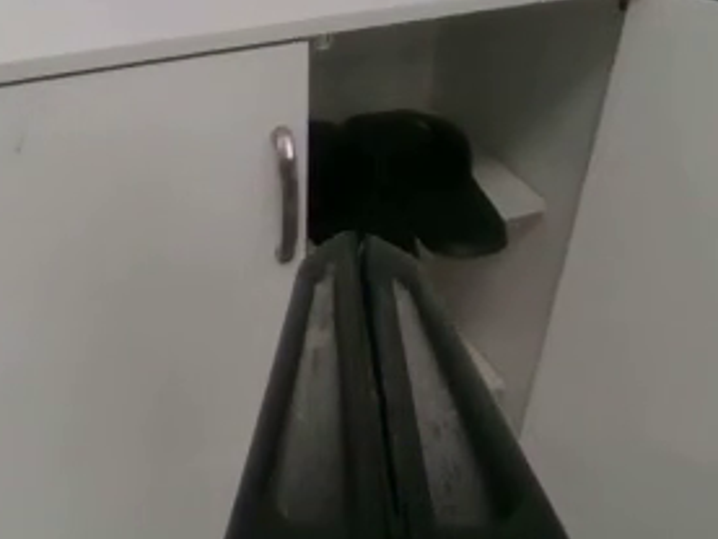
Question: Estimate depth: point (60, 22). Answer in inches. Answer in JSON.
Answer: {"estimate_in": 16.2}

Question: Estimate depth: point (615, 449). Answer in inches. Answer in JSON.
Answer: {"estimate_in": 28.4}

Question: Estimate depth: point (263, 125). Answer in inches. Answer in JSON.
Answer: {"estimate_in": 18.0}

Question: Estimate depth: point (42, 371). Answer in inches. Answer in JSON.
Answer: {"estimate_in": 18.6}

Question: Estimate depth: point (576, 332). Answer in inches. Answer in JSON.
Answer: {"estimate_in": 27.5}

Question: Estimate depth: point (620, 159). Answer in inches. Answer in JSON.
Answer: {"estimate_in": 23.9}

